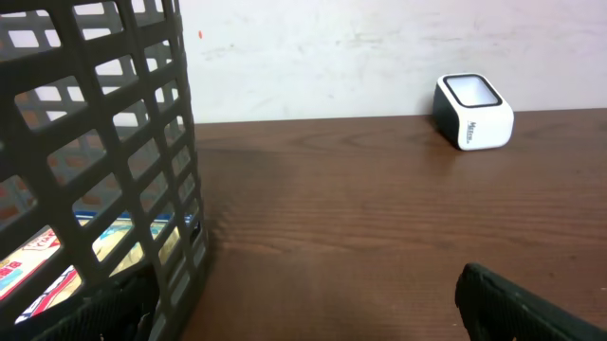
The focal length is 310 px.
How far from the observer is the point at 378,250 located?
31.5 cm

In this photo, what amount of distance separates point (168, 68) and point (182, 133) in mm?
42

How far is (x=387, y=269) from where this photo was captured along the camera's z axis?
29.5 centimetres

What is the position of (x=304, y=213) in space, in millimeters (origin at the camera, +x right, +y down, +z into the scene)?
(0, 51, 371)

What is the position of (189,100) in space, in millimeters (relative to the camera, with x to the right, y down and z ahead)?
(-75, -46, 200)

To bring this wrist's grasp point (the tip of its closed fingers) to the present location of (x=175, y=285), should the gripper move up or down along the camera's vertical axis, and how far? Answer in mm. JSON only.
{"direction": "down", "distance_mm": 49}

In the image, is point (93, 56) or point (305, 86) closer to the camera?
point (93, 56)

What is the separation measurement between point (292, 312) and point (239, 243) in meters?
0.102

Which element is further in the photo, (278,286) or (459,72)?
(459,72)

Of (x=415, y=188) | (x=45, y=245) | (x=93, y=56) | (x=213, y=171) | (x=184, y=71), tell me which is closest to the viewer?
(x=93, y=56)

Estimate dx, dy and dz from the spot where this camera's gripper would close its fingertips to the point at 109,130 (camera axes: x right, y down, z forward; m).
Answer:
(-0.081, -0.051, 0.033)

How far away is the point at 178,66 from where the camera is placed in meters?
0.183

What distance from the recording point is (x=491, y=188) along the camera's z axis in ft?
1.282

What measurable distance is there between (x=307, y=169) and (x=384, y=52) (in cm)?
26.1

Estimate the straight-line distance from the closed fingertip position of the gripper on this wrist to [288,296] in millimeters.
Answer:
197

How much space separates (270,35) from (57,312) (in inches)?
21.16

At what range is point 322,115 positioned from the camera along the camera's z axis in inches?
23.88

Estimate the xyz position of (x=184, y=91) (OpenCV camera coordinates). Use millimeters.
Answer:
(-75, -50, 191)

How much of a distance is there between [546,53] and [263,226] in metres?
0.570

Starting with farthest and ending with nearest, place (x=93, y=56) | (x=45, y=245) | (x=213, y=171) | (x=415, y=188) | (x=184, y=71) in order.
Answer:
(x=213, y=171)
(x=415, y=188)
(x=45, y=245)
(x=184, y=71)
(x=93, y=56)

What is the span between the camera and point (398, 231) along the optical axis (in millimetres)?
338

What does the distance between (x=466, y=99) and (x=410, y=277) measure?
324 mm

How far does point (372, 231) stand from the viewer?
1.115 feet

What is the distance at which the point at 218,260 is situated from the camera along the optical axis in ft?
1.036

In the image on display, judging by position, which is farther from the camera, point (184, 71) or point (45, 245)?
point (45, 245)

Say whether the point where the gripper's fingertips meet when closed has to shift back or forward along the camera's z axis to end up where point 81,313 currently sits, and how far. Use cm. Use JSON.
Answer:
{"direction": "back", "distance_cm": 2.9}

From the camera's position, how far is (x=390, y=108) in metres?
0.595
